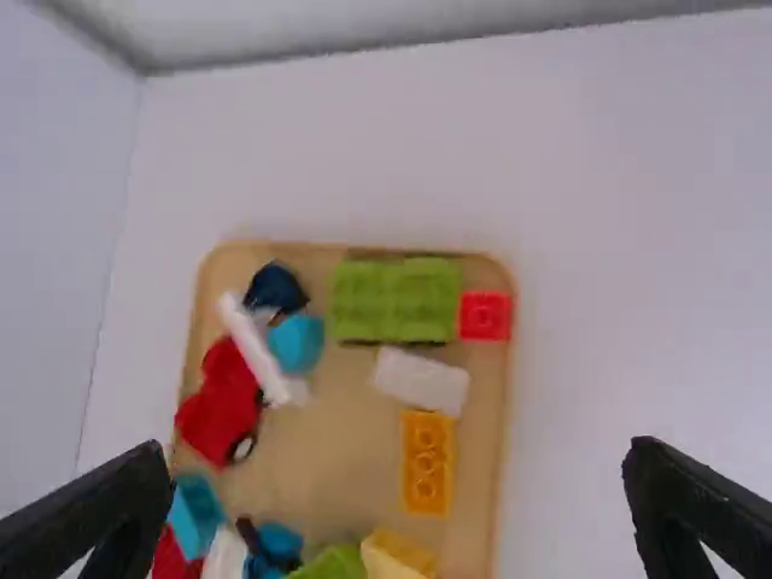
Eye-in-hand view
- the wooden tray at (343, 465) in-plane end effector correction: 40 millimeters left, 192 millimeters down
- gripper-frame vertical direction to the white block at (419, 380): Down
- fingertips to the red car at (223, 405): 295 millimeters
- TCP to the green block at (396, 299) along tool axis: 217 millimeters
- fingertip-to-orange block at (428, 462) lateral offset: 21 millimeters right
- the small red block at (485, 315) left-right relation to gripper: Right
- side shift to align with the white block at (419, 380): 15 millimeters right
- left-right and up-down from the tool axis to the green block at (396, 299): 1 millimeter left, 72 millimeters down
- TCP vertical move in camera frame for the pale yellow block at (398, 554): Down
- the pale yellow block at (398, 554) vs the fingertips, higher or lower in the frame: Lower
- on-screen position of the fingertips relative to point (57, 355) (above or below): Below
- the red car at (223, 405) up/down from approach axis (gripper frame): 159 millimeters down
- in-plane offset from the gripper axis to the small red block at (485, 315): 57 millimeters right, 74 millimeters down
